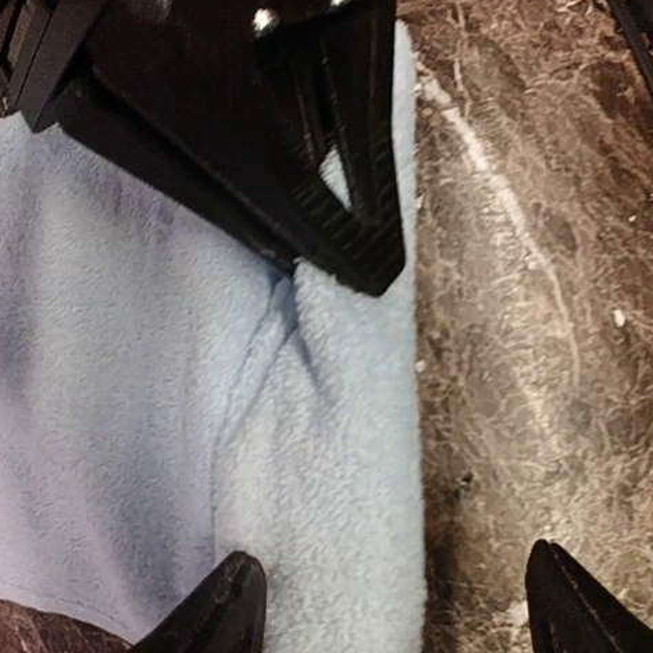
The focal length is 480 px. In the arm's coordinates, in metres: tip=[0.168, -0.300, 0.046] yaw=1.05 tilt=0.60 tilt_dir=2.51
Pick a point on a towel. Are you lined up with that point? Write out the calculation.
Towel: pixel (170, 406)
Spot straight below the gripper: (396, 573)
Gap right in the picture: about -0.056 m
Gap up in the picture: about 0.036 m
Picture right, in the arm's axes = (cos(yaw), sin(yaw)) = (cos(1.05), sin(1.05)) = (0.498, 0.867)
Picture up, in the arm's axes = (-sin(yaw), cos(yaw)) = (-0.867, 0.498)
Move = gap right * picture right + gap up * picture up = -0.056 * (0.498, 0.867) + 0.036 * (-0.867, 0.498) = (-0.059, -0.031) m
New position = tip + move = (0.168, -0.300) + (-0.059, -0.031) = (0.109, -0.331) m
Length of the move = sqrt((-0.059)^2 + (-0.031)^2) = 0.067 m
Lined up (within 0.02 m)? 0.067 >= 0.02, so no
